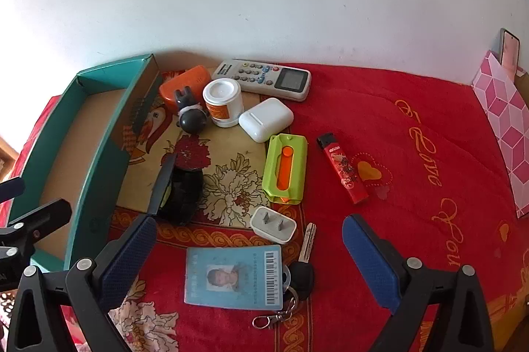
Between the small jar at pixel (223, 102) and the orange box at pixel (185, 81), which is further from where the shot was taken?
The orange box
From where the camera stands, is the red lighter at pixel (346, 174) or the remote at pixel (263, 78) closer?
The red lighter
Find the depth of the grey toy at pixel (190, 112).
25.4 cm
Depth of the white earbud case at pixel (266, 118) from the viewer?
24.9 cm
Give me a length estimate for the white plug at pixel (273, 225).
3.8 cm
